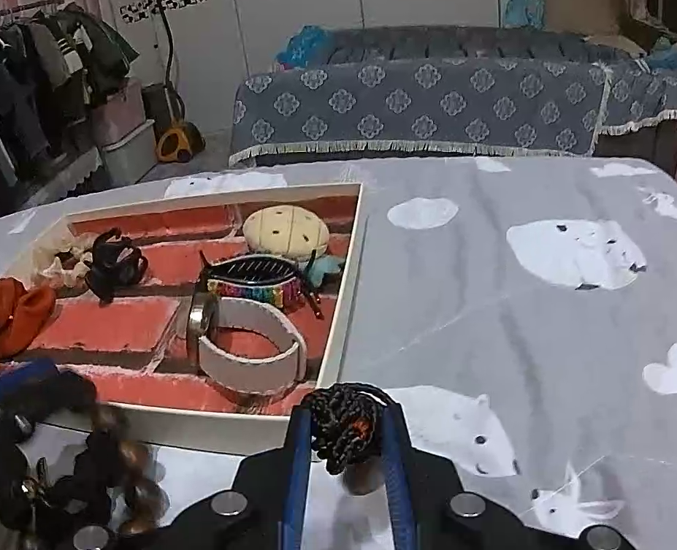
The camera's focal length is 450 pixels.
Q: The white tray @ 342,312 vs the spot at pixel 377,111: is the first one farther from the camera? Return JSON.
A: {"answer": false}
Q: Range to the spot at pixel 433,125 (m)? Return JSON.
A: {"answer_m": 1.40}
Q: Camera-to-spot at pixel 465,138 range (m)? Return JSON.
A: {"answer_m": 1.41}
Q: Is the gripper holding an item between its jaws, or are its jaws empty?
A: The gripper is holding an item between its jaws.
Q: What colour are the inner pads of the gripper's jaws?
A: Blue
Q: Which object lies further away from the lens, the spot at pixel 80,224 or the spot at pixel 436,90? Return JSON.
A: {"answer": "spot at pixel 436,90"}
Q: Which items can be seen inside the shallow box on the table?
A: Watch, hair clip, scrunchies, dark hair accessory, round cream-coloured object
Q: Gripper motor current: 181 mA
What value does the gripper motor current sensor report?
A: The gripper motor current sensor reports 181 mA.
